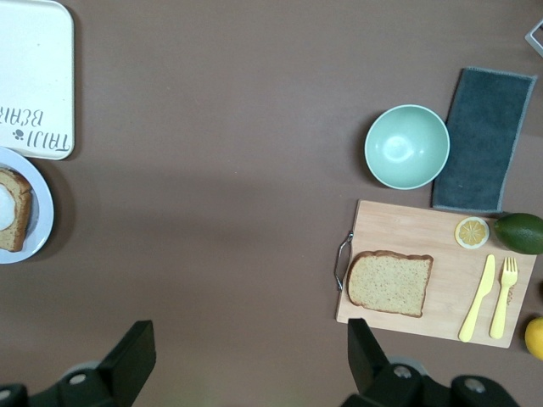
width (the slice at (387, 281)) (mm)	136
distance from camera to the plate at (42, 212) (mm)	585
